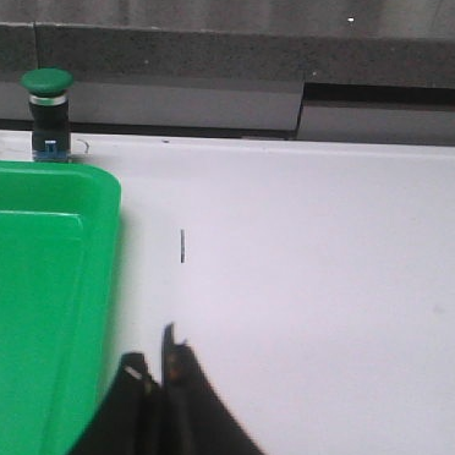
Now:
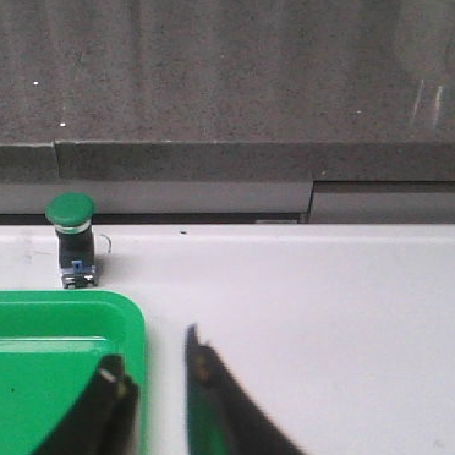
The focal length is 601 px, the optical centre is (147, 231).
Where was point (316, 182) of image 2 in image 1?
[306, 88]
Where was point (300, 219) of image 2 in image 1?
[287, 137]
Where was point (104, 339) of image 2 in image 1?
[77, 215]
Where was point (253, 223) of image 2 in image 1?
[239, 138]
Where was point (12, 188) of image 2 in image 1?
out of view
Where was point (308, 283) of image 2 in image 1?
[297, 182]
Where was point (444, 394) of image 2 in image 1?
[443, 271]
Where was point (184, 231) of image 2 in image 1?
[166, 141]
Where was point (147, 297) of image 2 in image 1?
[126, 187]
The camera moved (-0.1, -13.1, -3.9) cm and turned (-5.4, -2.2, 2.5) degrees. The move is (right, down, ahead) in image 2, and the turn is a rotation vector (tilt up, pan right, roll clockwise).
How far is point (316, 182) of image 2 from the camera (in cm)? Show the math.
Same point in image 1: (306, 88)
Lens distortion: small
Without the rotation = (306, 88) rotated by (5.4, 2.2, -2.5) degrees = (328, 17)
Disparity in y = 17 − 182 = -165 px
Pixels from centre = 17 − 231 = -214 px
Depth = (focal length × move down − pixels from centre × move ahead) / disparity = (601 × (-13.1) − (-214) × (-3.9)) / (-165) = (-7873.1 − 834.6) / (-165) = -8707.7 / (-165) = 52.8 cm
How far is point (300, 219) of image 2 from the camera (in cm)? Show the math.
Same point in image 1: (287, 137)
Lens distortion: small
Without the rotation = (287, 137) rotated by (5.4, 2.2, -2.5) degrees = (309, 70)
Disparity in y = 70 − 219 = -149 px
Pixels from centre = 70 − 231 = -161 px
Depth = (focal length × move down − pixels from centre × move ahead) / disparity = (601 × (-13.1) − (-161) × (-3.9)) / (-149) = (-7873.1 − 627.9) / (-149) = -8501 / (-149) = 57.1 cm
